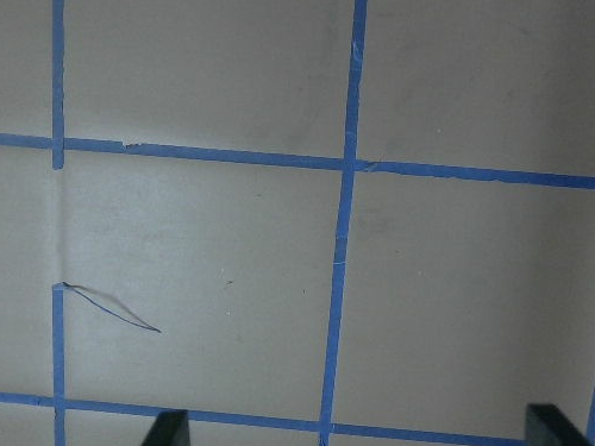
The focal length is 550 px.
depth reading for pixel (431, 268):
472 mm
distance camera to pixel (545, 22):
429 mm
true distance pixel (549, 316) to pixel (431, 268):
111 mm
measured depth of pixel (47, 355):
511 mm
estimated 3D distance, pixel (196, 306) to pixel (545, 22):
372 mm
